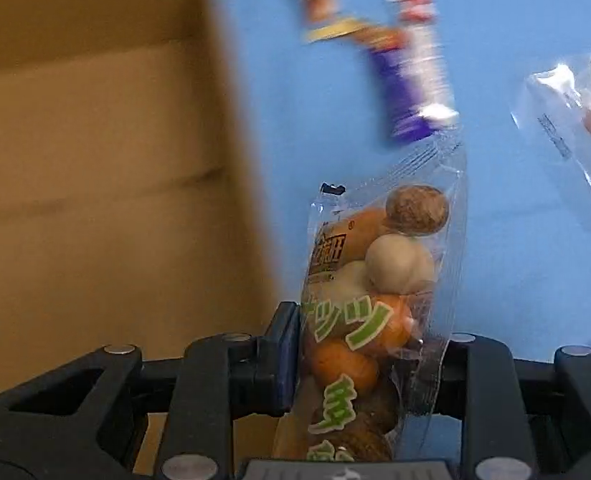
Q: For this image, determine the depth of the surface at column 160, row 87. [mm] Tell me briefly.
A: Roughly 397mm from the viewpoint.
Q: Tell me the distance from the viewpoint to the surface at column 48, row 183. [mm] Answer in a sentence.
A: That's 362mm.
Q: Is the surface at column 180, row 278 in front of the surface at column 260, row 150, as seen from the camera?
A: yes
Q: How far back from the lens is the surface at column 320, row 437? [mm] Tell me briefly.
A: Close to 115mm.
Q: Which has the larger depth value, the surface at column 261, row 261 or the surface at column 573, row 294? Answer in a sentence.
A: That would be the surface at column 573, row 294.
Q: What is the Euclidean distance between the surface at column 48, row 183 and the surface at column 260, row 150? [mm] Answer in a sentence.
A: They're about 167mm apart.
